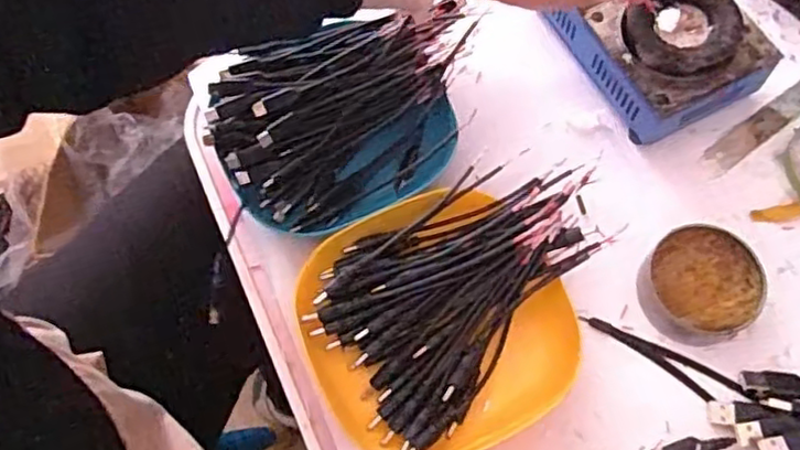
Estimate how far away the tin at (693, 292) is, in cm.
41.5
